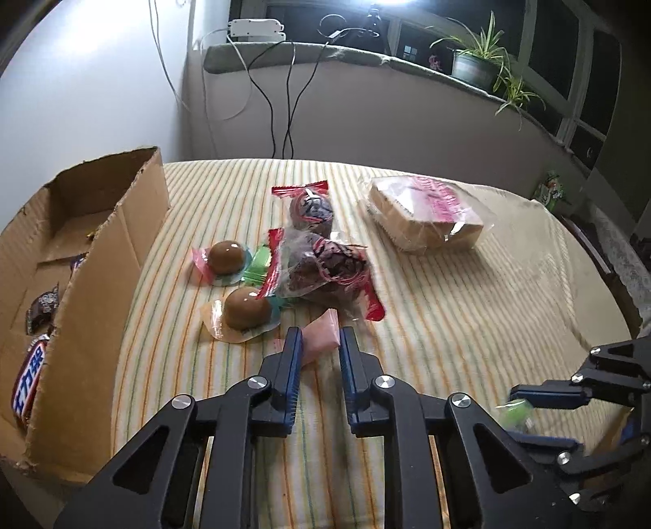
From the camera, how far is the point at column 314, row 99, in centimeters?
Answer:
48.1
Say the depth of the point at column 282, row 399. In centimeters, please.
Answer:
7.2
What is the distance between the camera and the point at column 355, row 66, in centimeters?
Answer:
42.4
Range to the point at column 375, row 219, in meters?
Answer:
0.216
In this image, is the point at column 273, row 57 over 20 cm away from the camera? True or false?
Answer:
True
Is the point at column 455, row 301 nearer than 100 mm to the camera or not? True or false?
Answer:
False
